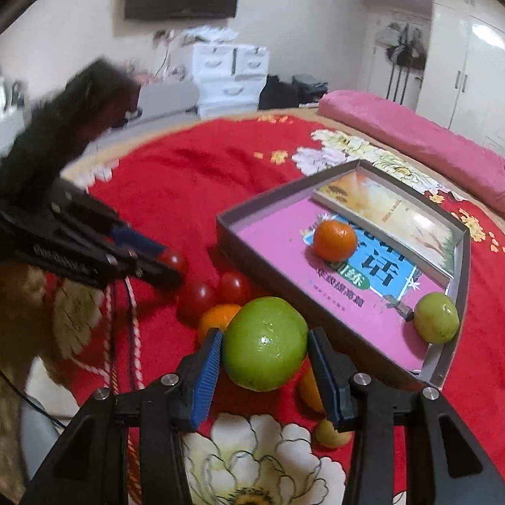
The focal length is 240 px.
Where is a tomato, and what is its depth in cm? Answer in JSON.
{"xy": [234, 290], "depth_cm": 17.9}
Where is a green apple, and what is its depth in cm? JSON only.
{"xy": [436, 319], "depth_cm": 14.8}
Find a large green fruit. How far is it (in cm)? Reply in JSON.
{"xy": [264, 348], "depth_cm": 10.6}
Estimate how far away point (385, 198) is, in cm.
31.4
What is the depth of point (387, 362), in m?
0.129
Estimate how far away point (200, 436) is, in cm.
12.0
